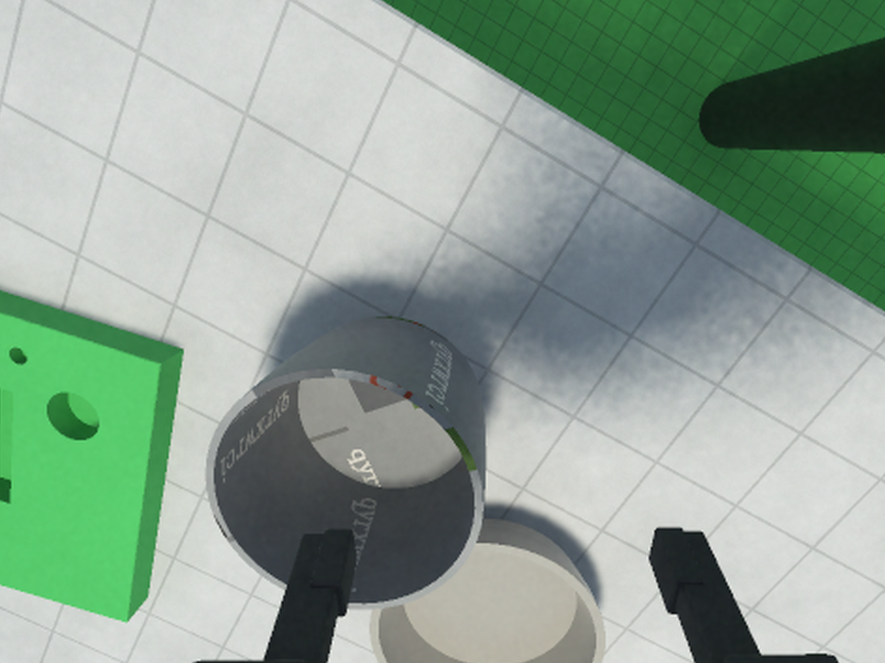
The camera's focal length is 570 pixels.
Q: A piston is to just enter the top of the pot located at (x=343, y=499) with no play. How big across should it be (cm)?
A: 9.6
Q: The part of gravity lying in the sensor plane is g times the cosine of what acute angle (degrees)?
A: 71
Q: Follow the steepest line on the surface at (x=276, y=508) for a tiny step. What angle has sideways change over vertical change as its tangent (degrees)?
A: 2
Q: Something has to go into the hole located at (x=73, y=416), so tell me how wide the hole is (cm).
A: 2.6
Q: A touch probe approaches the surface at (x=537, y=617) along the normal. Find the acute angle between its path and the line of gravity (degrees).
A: 0
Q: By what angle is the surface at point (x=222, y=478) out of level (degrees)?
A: 87
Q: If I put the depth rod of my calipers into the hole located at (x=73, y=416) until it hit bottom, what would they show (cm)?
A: 1.4
